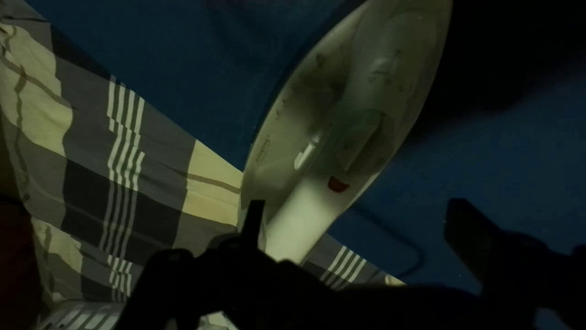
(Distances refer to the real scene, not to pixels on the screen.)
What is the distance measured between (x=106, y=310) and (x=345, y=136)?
2.147ft

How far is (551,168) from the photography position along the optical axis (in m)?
0.297

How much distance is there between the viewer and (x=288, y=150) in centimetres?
27.2

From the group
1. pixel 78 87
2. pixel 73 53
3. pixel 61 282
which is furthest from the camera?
pixel 61 282

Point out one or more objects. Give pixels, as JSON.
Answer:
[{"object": "iron", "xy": [316, 156]}]

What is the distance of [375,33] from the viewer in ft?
0.648

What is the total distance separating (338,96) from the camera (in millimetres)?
244

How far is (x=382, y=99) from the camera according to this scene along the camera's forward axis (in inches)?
7.44

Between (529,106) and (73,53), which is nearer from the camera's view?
(529,106)

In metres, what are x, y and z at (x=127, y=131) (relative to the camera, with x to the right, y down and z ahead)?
(-0.188, -0.040, 0.375)

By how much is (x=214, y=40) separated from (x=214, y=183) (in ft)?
0.568

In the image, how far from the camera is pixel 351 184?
0.197 metres

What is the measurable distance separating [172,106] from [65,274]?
18.80 inches

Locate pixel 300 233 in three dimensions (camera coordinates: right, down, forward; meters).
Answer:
(0.003, 0.042, 0.213)

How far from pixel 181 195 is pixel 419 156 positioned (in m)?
0.282

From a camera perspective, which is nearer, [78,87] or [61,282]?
[78,87]

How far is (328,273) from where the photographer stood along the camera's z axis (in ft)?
1.515

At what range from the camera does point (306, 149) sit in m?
0.264
